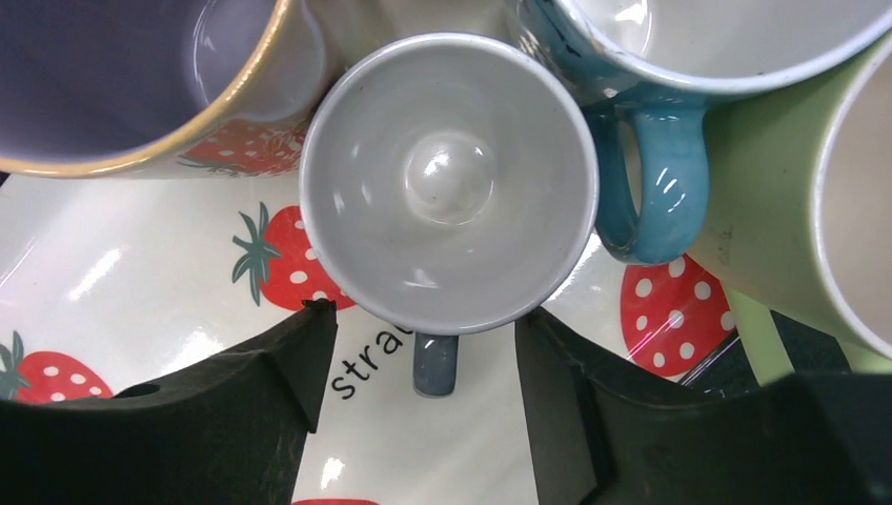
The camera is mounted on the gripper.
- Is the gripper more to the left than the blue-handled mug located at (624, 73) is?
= Yes.
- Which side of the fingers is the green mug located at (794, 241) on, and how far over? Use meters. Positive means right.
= 0.081
